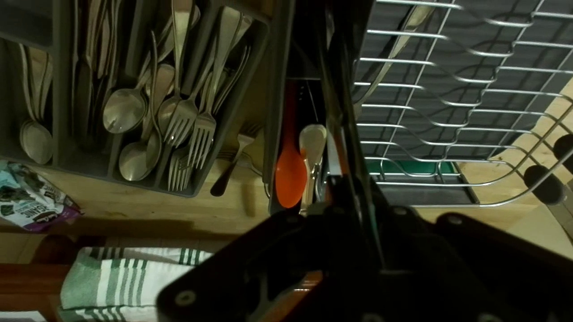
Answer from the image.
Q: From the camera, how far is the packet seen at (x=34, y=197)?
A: 0.476 m
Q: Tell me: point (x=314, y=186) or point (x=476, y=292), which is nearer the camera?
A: point (x=476, y=292)
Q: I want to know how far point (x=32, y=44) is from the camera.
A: 0.314 m
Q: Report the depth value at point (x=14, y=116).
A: 0.409 m
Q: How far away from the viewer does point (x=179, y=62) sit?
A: 0.367 m
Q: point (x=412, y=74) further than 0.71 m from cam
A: no
